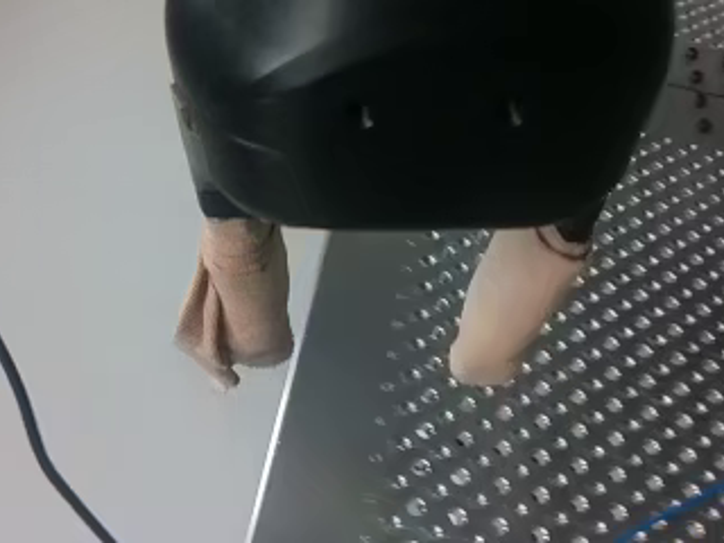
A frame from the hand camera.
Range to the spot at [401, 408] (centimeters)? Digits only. 35.7
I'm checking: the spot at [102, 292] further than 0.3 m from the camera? Yes.
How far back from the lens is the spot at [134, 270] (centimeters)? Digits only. 38.3
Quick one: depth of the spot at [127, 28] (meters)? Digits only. 0.507
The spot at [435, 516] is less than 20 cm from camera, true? No.
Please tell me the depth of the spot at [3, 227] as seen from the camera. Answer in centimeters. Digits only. 38.7
